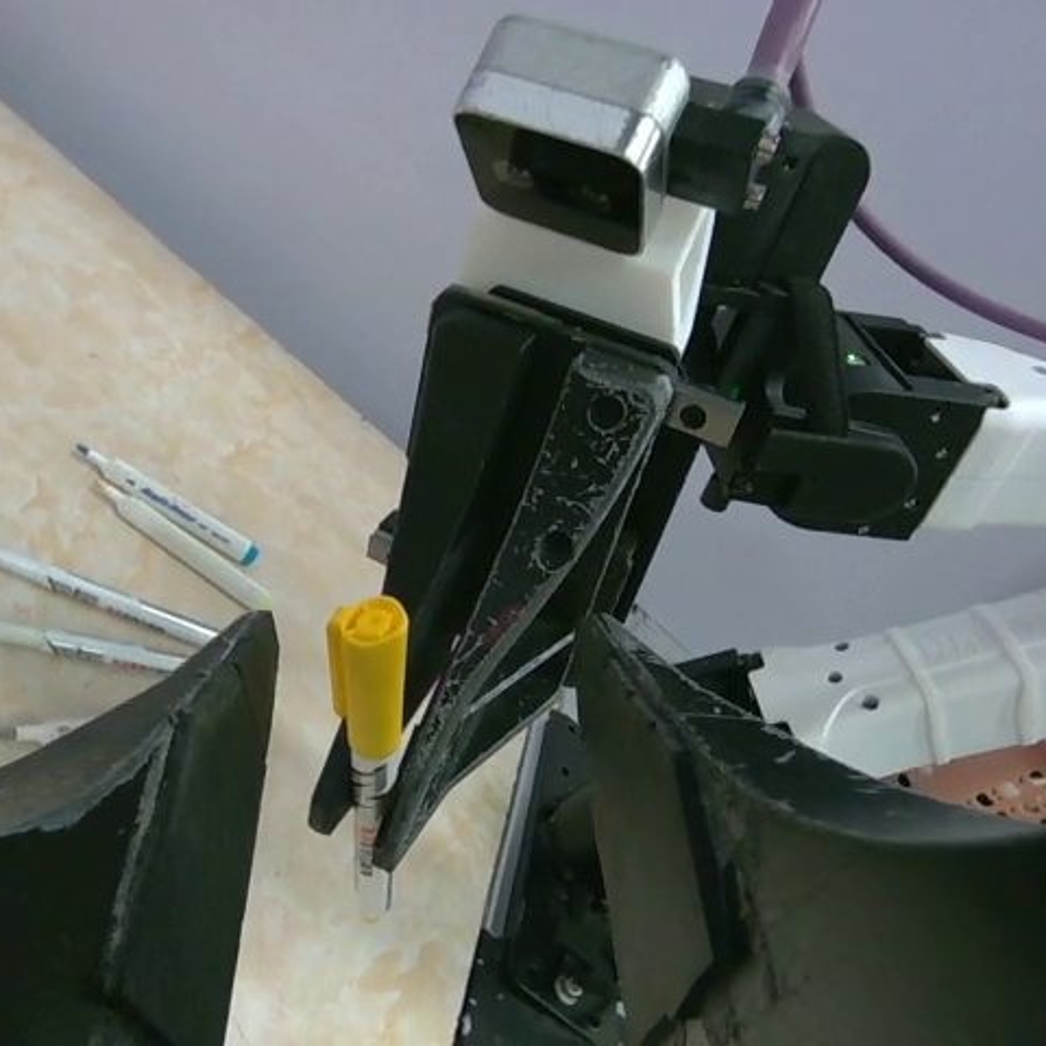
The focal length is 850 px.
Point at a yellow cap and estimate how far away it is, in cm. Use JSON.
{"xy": [365, 633], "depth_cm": 13.8}
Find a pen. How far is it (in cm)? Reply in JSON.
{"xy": [66, 582], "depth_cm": 38.6}
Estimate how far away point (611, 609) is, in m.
0.226
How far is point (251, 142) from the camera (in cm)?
65.2
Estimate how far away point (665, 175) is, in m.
0.170
